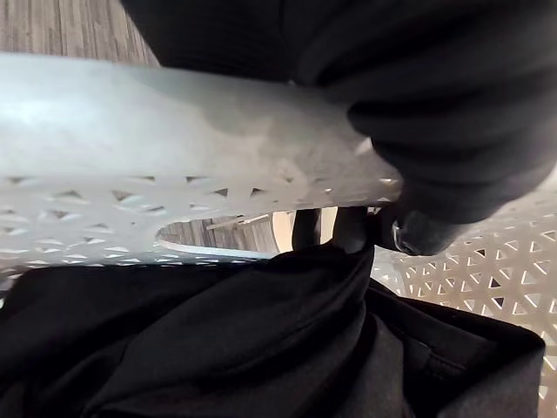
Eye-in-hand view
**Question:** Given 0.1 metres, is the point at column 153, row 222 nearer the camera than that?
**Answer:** Yes

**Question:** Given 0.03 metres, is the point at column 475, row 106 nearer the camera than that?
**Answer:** No

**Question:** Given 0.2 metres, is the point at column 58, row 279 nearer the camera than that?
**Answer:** Yes

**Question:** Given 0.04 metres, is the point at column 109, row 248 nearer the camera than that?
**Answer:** No

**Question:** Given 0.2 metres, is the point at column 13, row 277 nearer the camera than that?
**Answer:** Yes

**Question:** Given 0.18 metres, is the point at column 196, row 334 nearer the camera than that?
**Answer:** Yes

